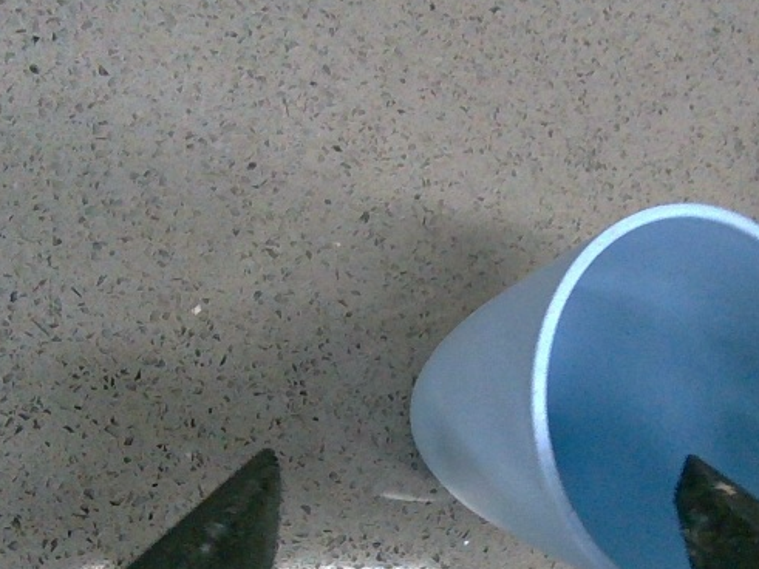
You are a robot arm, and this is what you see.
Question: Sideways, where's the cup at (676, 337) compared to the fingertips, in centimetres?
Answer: Right 5.7 centimetres

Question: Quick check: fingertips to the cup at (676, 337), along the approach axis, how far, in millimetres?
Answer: 62 millimetres

